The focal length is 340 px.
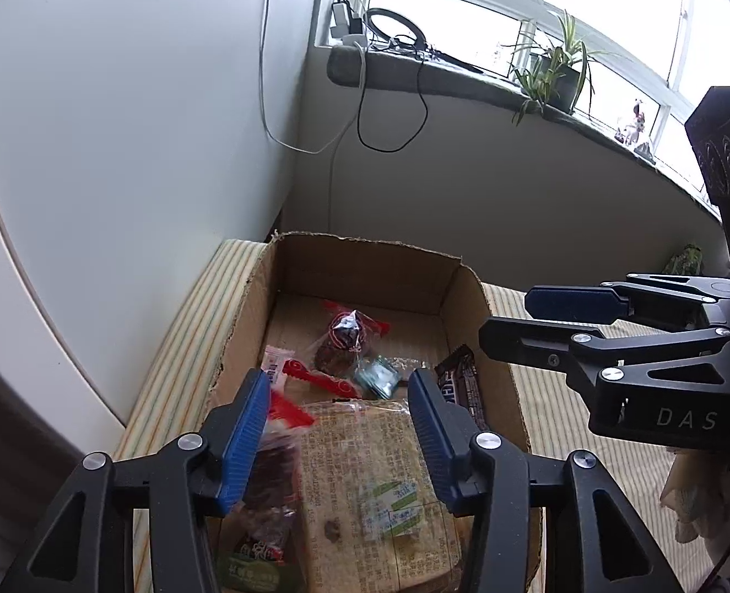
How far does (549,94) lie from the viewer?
0.538m

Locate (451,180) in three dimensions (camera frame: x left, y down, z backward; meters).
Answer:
(-0.183, -0.239, -0.663)

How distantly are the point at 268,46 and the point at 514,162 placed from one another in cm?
52.9

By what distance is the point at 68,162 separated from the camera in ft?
0.336

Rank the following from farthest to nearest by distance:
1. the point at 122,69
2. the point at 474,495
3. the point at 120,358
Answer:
1. the point at 120,358
2. the point at 122,69
3. the point at 474,495

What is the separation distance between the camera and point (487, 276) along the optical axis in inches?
32.20

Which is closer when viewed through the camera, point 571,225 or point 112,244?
point 112,244

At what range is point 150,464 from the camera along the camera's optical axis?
0.066m

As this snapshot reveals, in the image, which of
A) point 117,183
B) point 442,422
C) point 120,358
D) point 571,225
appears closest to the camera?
point 442,422

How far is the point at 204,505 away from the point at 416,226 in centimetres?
72.3

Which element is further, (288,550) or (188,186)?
(188,186)

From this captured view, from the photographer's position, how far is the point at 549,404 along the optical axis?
26.3cm

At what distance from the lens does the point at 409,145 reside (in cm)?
62.2

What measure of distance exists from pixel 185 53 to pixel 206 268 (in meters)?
0.207

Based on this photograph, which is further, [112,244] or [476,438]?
[112,244]

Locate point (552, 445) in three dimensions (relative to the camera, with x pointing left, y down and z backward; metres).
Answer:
(-0.159, 0.124, -0.233)

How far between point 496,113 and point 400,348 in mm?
545

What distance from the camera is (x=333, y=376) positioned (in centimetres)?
22.0

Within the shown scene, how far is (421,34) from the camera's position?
35.32 inches

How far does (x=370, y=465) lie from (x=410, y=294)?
0.175 meters

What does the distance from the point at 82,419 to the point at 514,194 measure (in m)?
0.781

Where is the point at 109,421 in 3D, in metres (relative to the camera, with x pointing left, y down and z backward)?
(0.162, 0.082, -0.162)

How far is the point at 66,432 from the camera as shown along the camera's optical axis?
0.377ft
